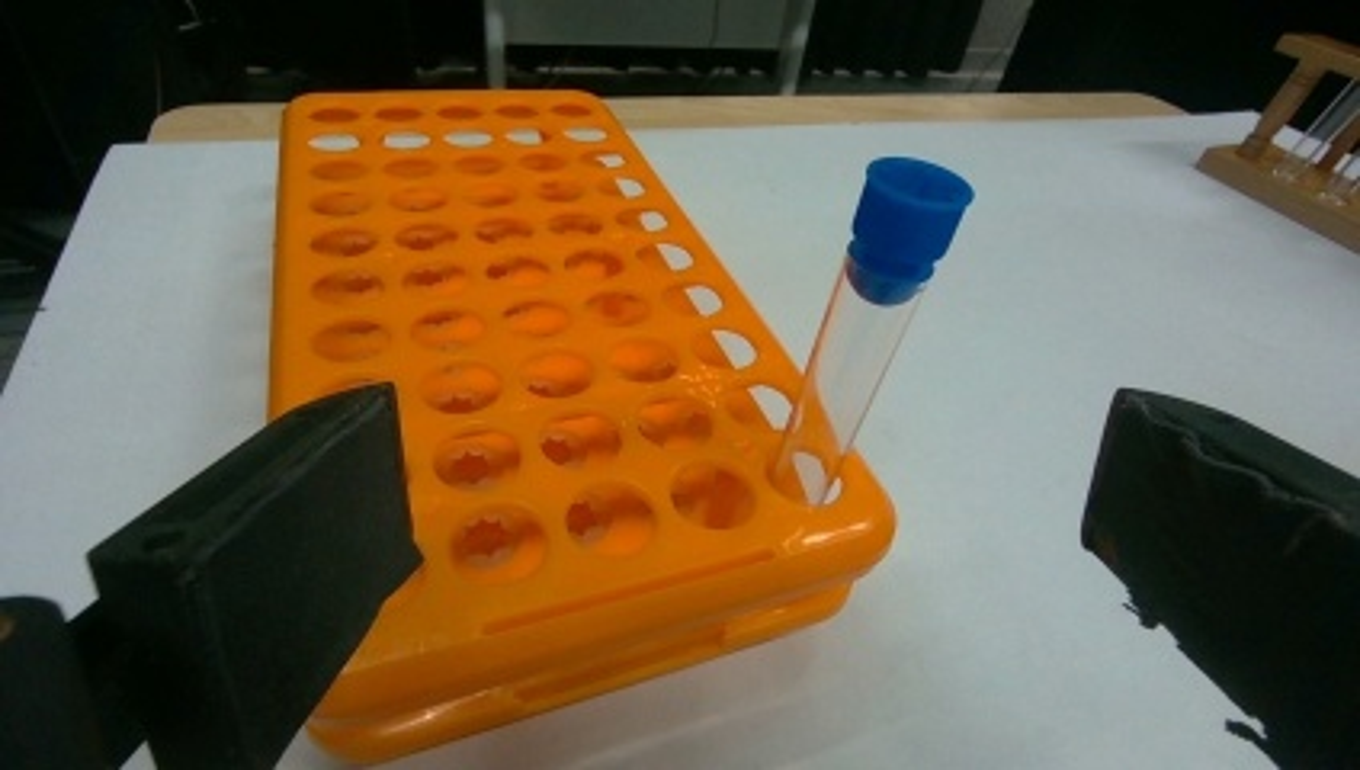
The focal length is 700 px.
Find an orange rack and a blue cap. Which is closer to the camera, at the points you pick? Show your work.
Orange rack: pixel (501, 280), depth: about 20.2 cm
Blue cap: pixel (918, 197), depth: about 10.3 cm
Compare the depths: 10.3 < 20.2
Answer: blue cap
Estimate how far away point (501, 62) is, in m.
1.57
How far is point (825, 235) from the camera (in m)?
0.34
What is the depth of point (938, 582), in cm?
19.8
